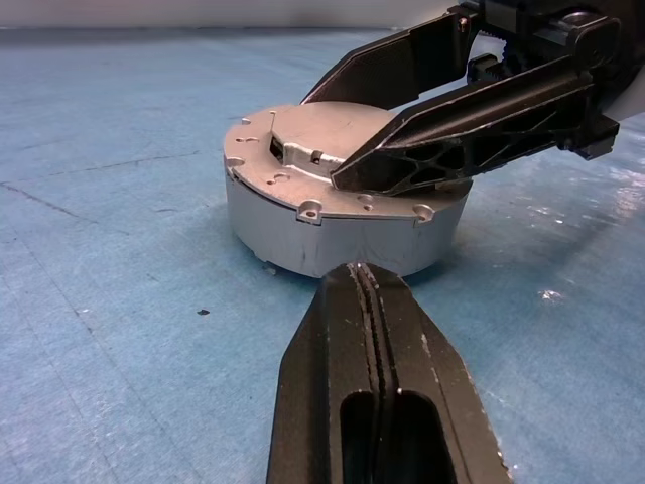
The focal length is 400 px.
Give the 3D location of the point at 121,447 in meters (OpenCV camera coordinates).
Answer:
(-0.045, 0.046, 0.087)

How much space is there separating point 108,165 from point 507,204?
0.211 meters

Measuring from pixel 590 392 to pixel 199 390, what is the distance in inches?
4.30

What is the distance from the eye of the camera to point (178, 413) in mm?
95

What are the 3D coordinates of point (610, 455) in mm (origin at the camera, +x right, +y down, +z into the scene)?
(71, 53, 97)

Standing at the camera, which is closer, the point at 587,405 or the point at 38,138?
the point at 587,405

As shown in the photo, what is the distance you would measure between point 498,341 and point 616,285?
2.80 inches

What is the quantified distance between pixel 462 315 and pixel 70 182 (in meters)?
0.186

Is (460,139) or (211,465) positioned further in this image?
(460,139)

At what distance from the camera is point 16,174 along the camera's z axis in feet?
0.617

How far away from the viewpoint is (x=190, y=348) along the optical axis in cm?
11.4

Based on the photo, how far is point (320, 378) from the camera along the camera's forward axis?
0.063m

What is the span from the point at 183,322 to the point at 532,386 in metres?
0.105

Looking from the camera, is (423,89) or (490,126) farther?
(423,89)

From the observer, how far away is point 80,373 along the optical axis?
102 millimetres

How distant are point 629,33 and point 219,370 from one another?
0.545 ft

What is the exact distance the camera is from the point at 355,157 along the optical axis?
12.2 centimetres

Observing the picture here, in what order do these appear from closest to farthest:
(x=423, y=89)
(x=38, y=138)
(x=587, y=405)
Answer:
1. (x=587, y=405)
2. (x=423, y=89)
3. (x=38, y=138)

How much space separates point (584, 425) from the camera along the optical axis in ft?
0.338

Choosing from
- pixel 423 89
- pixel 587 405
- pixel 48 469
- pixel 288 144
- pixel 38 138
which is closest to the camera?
pixel 48 469

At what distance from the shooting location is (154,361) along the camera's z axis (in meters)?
0.109

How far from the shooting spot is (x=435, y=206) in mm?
127

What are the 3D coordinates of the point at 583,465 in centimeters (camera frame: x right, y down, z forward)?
(6.2, 5.3, 9.4)
